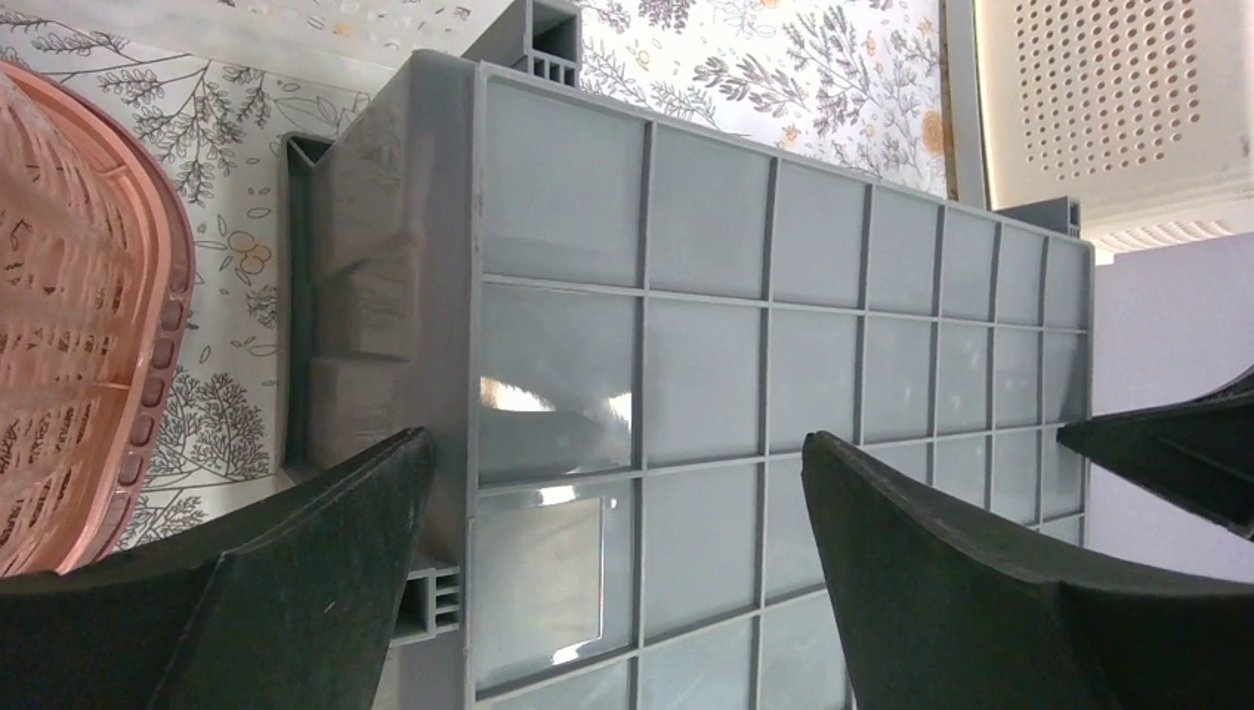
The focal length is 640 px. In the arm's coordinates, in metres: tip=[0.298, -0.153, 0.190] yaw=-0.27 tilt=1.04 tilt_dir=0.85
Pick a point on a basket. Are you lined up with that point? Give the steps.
Basket: at (93, 221)
Spot straight below the gripper: (573, 434)
Offset right in the image: about -0.103 m
Offset up in the image: about 0.058 m
Image right, in the arm's axes = (cos(yaw), sin(yaw)) = (cos(-0.27), sin(-0.27)) = (0.964, -0.267)
Image up, in the arm's axes = (-sin(yaw), cos(yaw)) = (0.267, 0.964)
Move = offset right * image right + offset up * image up = -0.103 * (0.964, -0.267) + 0.058 * (0.267, 0.964) = (-0.084, 0.083) m
Target = tip + move = (0.298, -0.153) + (-0.084, 0.083) = (0.214, -0.070) m
Distance to move = sqrt((-0.084)^2 + 0.083^2) = 0.118 m
Lined up (within 0.02 m)? 0.118 >= 0.02, so no
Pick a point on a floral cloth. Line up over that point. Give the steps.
Floral cloth: at (803, 74)
Spot straight below the gripper: (573, 434)
Offset right in the image: about 0.285 m
Offset up in the image: about 0.231 m
Image right, in the arm's axes = (cos(yaw), sin(yaw)) = (cos(-0.27), sin(-0.27)) = (0.964, -0.267)
Image up, in the arm's axes = (-sin(yaw), cos(yaw)) = (0.267, 0.964)
Move = offset right * image right + offset up * image up = 0.285 * (0.964, -0.267) + 0.231 * (0.267, 0.964) = (0.336, 0.147) m
Target = tip + move = (0.298, -0.153) + (0.336, 0.147) = (0.634, -0.006) m
Distance to move = sqrt(0.336^2 + 0.147^2) = 0.367 m
Lined up to begin with (within 0.02 m)? 0.367 >= 0.02, so no
